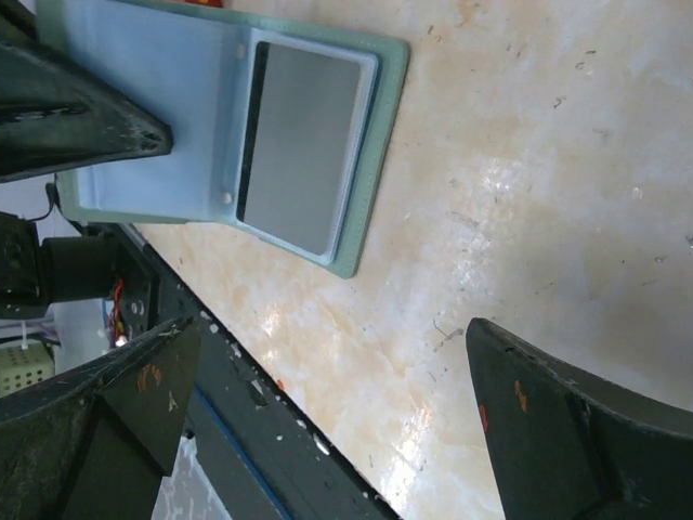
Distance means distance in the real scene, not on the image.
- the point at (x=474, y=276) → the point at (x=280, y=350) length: 14 cm
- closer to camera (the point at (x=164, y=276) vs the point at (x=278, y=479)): The point at (x=278, y=479)
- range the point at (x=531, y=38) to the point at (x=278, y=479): 26 cm
